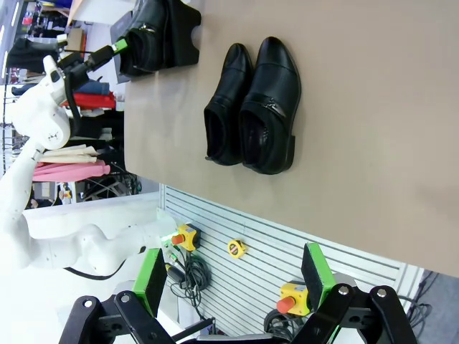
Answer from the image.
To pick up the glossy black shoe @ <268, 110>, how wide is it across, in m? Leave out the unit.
0.098
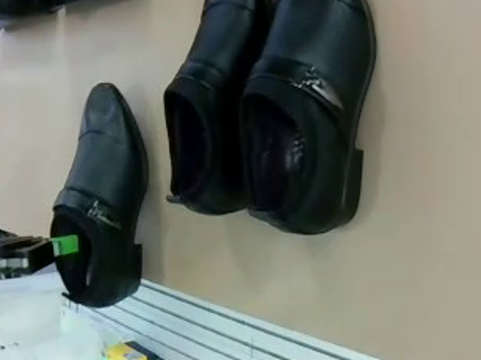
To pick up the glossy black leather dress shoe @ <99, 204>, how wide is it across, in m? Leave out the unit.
0.100
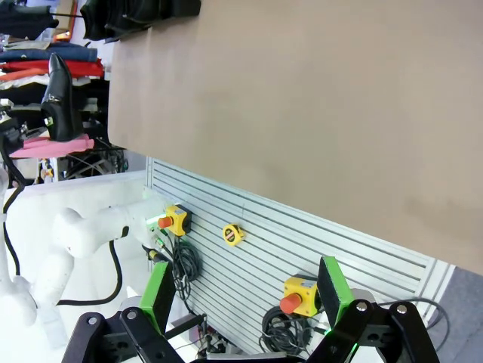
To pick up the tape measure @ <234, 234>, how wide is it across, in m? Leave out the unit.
0.061
